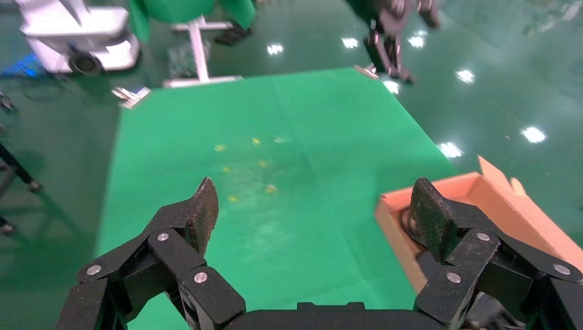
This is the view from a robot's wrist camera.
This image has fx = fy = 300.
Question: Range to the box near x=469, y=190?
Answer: That's 495 mm.

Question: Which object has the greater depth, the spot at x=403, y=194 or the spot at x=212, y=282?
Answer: The spot at x=403, y=194, it's more distant.

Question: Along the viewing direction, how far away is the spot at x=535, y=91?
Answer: It's 2144 mm away.

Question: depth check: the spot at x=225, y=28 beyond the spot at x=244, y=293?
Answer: yes

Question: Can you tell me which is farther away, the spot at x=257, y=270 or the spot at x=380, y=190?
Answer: My answer is the spot at x=380, y=190.

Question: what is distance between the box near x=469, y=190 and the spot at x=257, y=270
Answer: approx 368 mm

